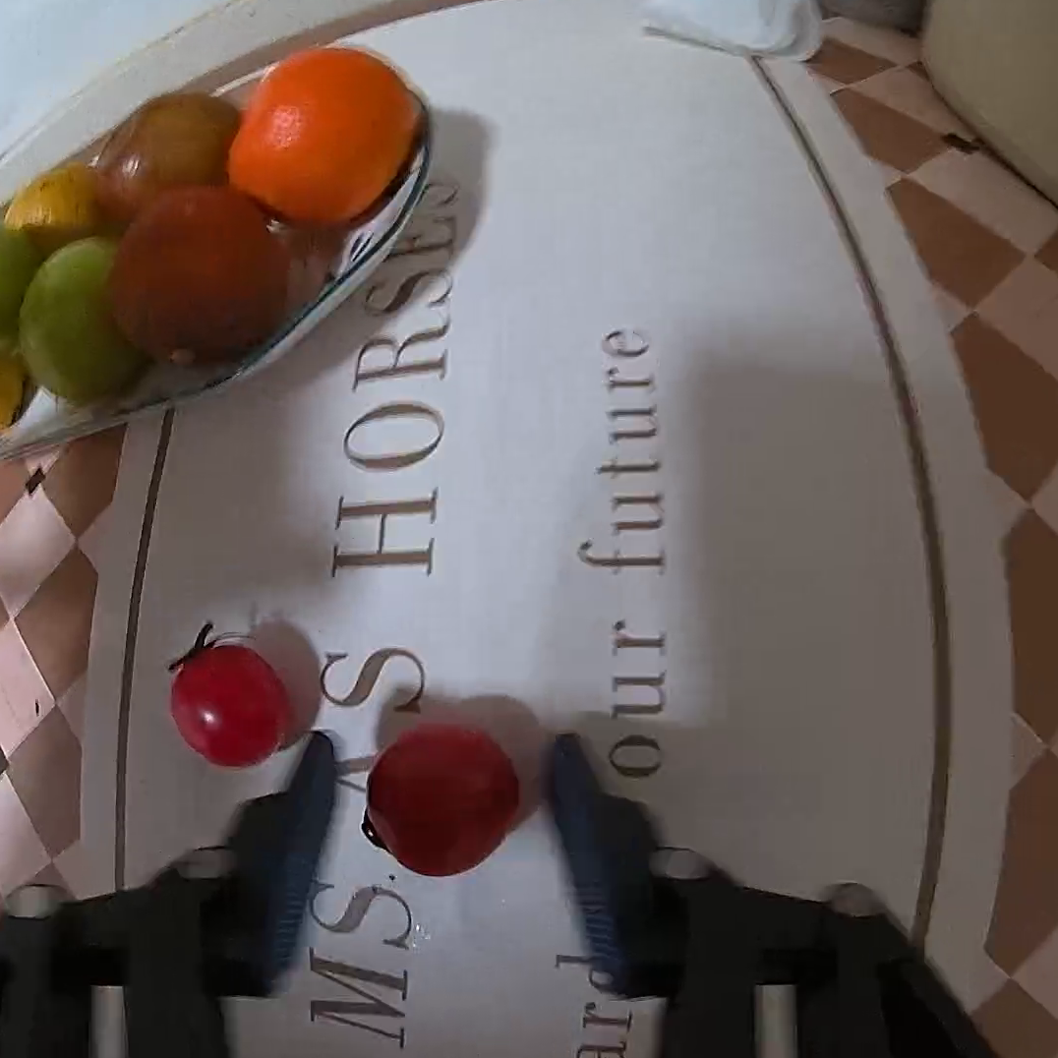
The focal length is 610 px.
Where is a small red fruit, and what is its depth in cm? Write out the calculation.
Position in the image: (441, 787)
Edges: (384, 750), (498, 844)
Size in the image = sqrt((498 - 384)^2 + (844 - 750)^2) = 148 px
Actual size: about 3.0 cm
Distance = focal length * actual size / size in the image = 610 * 3.0 / 148 = 12.4 cm
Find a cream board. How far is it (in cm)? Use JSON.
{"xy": [627, 259], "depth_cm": 14.7}
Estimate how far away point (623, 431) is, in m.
0.138
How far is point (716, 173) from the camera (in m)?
0.143
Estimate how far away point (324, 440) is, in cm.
16.6
